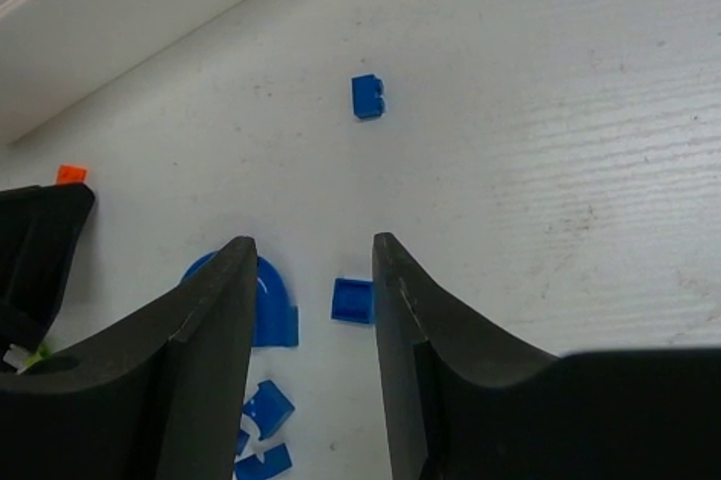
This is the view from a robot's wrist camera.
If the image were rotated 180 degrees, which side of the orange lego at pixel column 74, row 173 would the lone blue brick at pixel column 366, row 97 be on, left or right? left
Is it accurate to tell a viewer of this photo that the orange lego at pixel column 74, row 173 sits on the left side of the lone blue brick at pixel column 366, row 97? yes
